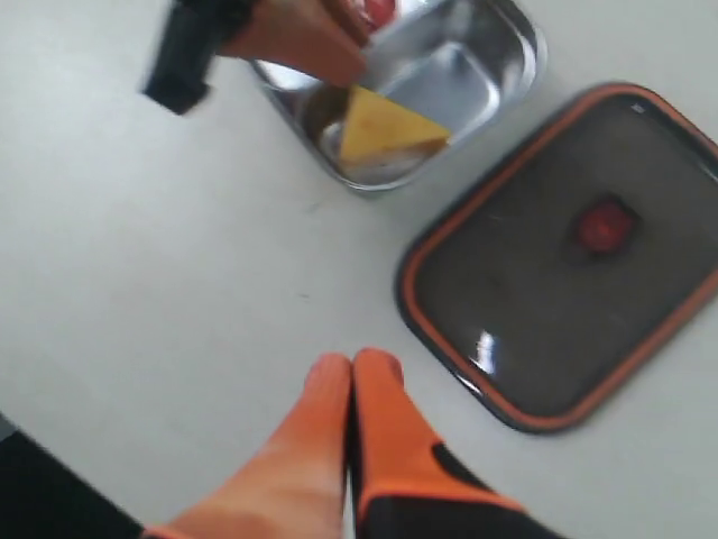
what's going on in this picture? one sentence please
orange gripper fingers are over a pale surface with a dark orange-rimmed tray holding a small red object, next to a metal container with a yellow wedge in it and another gripper or hand-like thing reaching over it.
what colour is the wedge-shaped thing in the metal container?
it's yellow.
What depth would a depth sensor at the camera report for the spot at 82,151? Give it in cm. No need to be exact. Leave out the unit.
39
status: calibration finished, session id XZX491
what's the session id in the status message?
it's XZX491
Tell me how far it is between the spot at 82,151 and the spot at 449,400. Give it in cm. No need to be exact. Leave out the unit.
30
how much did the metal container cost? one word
unknown
